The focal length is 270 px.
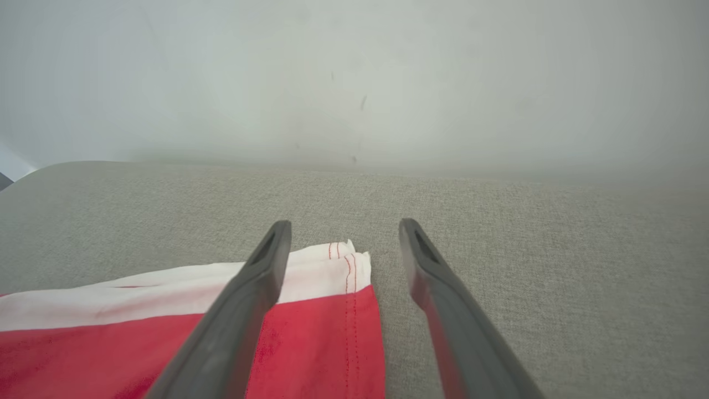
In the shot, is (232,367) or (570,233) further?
(570,233)

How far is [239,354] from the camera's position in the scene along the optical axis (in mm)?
64

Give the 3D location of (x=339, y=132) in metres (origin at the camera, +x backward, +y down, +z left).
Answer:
(-0.401, -0.130, 0.026)

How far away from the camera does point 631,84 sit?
25.8 centimetres

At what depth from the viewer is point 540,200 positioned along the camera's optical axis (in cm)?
20.3

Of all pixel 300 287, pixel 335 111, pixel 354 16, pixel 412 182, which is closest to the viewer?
pixel 300 287

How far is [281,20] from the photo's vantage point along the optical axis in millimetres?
309

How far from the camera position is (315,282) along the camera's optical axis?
174 mm

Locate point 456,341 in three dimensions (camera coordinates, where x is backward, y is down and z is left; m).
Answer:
(-0.064, 0.029, -0.024)

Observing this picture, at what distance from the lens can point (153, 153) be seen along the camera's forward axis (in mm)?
565

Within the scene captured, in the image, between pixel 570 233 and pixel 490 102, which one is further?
pixel 490 102

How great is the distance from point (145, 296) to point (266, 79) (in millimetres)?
316

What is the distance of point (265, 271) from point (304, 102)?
35.2 centimetres

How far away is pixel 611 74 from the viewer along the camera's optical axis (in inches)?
10.16

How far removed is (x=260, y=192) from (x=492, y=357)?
252 mm

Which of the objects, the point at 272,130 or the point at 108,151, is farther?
the point at 108,151

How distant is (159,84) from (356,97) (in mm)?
334

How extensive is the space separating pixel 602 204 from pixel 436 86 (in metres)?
0.210

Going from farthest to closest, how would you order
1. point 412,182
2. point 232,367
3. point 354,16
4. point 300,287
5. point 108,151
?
point 108,151, point 354,16, point 412,182, point 300,287, point 232,367

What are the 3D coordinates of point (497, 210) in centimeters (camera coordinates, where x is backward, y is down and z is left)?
(-20.3, -0.7, -10.6)

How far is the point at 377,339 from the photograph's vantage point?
14.7 centimetres

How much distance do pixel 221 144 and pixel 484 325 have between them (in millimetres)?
533

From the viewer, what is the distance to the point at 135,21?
35.8 centimetres
